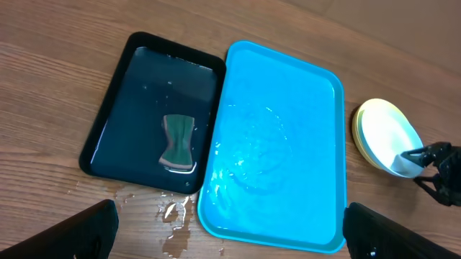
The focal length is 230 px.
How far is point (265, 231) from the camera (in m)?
0.418
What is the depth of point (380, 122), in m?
0.574
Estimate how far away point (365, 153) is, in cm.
52.6
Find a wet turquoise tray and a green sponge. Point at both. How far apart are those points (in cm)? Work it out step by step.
Wet turquoise tray: pixel (272, 198), depth: about 44.2 cm
Green sponge: pixel (178, 123), depth: about 40.2 cm
Gap in the image plane: about 22.0 cm
Depth gap = 44.2 - 40.2 = 4.0 cm
Distance = sqrt(gap in the image plane^2 + depth gap^2) = sqrt(22.0^2 + 4.0^2) = 22.4 cm
